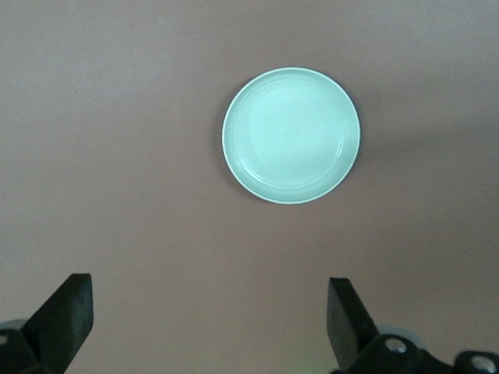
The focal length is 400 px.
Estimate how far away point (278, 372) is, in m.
0.674
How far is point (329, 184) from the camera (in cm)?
59.6
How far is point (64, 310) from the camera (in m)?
0.125
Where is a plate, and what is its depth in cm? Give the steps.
Location: (291, 123)
Edges: (222, 135), (360, 135)
Apparent span = 360 - 222 = 138 px
Real span ≈ 19.9 cm
Distance from the camera = focal length · real span / apparent span = 400 · 19.9 / 138 = 57.7 cm
